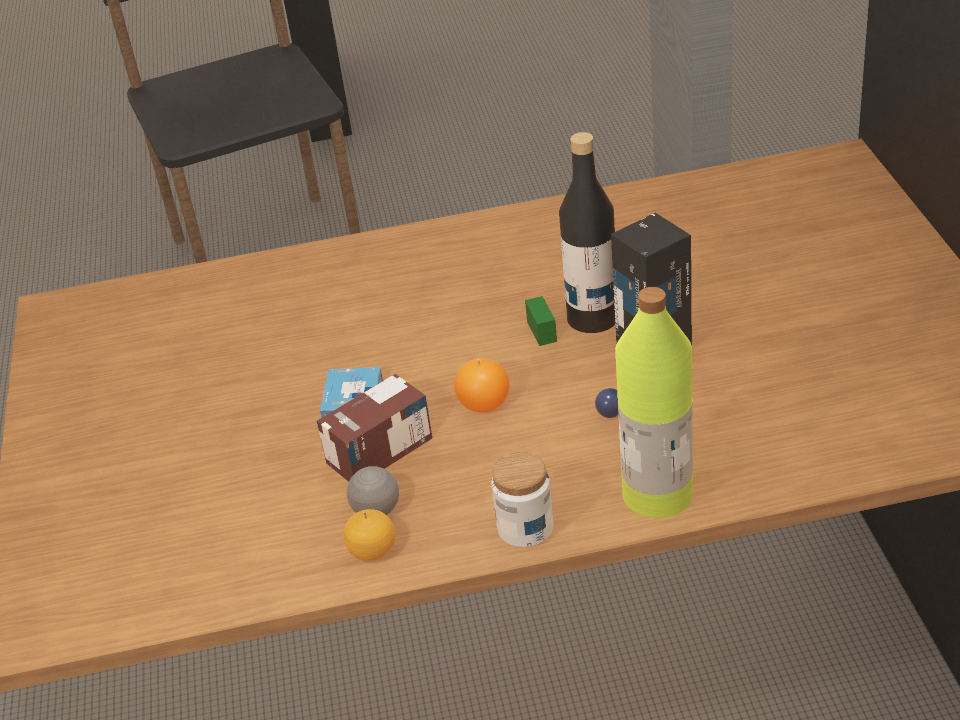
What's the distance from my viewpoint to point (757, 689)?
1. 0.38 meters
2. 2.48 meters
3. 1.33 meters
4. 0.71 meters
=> 2
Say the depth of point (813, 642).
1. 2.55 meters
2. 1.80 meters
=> 1
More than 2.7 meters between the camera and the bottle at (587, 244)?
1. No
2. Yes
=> 1
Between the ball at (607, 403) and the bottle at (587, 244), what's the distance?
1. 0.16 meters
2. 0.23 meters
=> 2
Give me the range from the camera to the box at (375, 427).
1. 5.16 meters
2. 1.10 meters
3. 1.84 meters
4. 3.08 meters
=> 3
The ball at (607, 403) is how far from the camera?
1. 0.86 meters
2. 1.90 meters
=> 2
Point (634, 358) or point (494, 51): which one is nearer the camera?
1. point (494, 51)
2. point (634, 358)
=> 2
